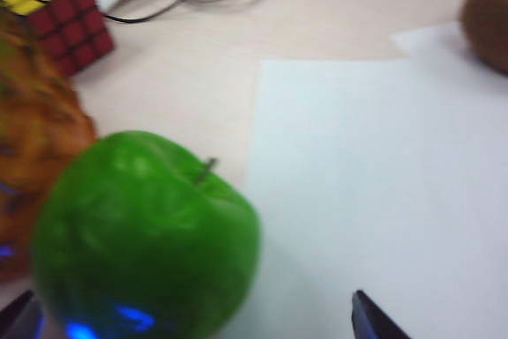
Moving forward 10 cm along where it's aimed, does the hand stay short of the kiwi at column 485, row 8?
Yes
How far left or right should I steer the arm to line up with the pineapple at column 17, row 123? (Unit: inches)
Left 2.6 in
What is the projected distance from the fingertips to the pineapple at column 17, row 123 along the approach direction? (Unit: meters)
0.056 m
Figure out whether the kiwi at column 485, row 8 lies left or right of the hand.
Right
